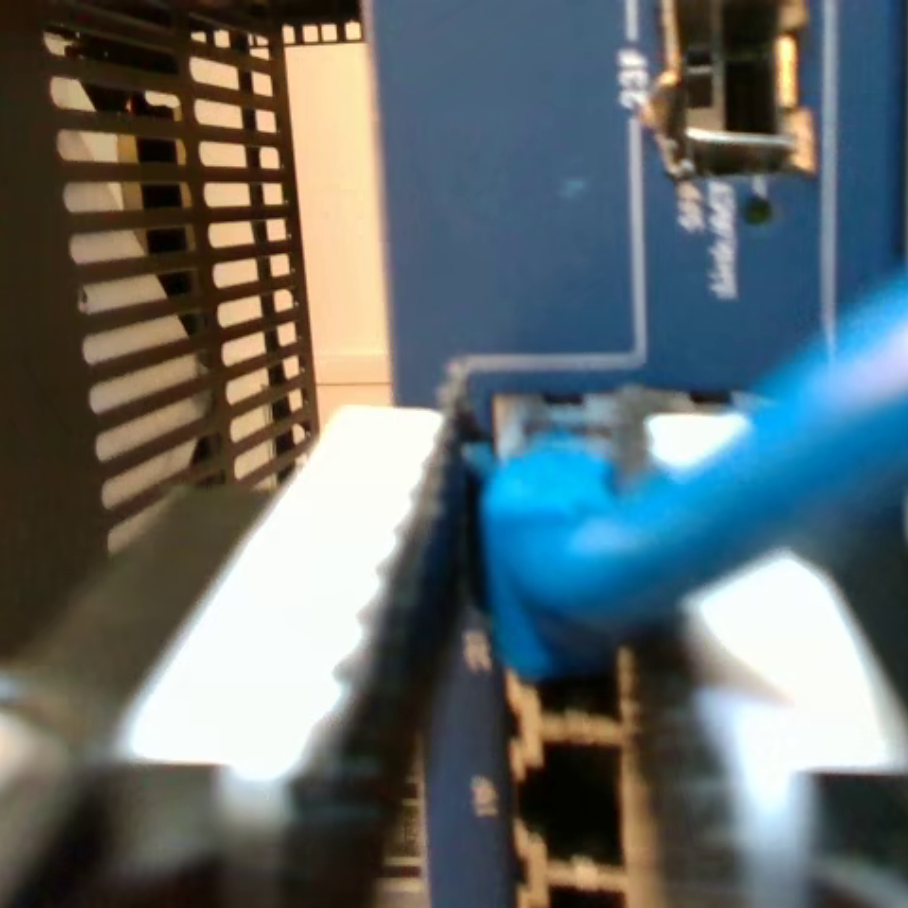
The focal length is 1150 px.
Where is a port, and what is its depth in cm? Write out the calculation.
Location: (727, 114)
Opposite edges: (654, 90), (799, 83)
Span in pixels = sqrt((799 - 654)^2 + (90 - 83)^2) = 145 px
Real span ≈ 1.2 cm
Depth = focal length * real span / span in pixels = 1150 * 1.2 / 145 = 9.5 cm
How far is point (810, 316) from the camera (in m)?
0.097
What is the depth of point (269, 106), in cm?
51.2
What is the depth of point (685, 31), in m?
0.093
